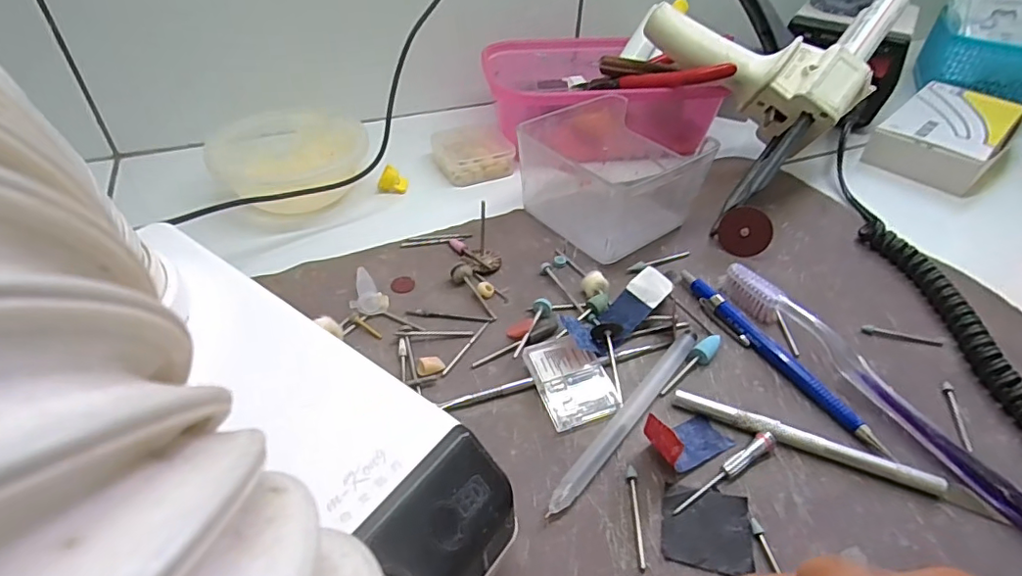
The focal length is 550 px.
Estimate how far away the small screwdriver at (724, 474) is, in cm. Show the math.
Edge pixels: (672, 512), (774, 437)
Physical size across the view ≈ 5.5 cm
Size in pixels = √((774 − 672)² + (512 − 437)²) = 127 px
Depth = focal length × physical size ÷ size in pixels = 550 × 5.5 ÷ 127 = 23.8 cm
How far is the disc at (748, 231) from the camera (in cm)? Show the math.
Edge pixels: (715, 232), (773, 232)
Physical size across the view ≈ 3.7 cm
Size in pixels = 773 − 715 = 58 px
Depth = focal length × physical size ÷ size in pixels = 550 × 3.7 ÷ 58 = 35.1 cm
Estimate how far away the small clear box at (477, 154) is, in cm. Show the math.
Edge pixels: (434, 162), (512, 144)
Physical size across the view ≈ 6.3 cm
Size in pixels = √((512 − 434)² + (162 − 144)²) = 80 px
Depth = focal length × physical size ÷ size in pixels = 550 × 6.3 ÷ 80 = 43.3 cm
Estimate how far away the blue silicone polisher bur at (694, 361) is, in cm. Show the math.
Edge pixels: (709, 335), (664, 396)
Physical size across the view ≈ 3.9 cm
Size in pixels = √((709 − 664)² + (396 − 335)²) = 76 px
Depth = focal length × physical size ÷ size in pixels = 550 × 3.9 ÷ 76 = 28.2 cm
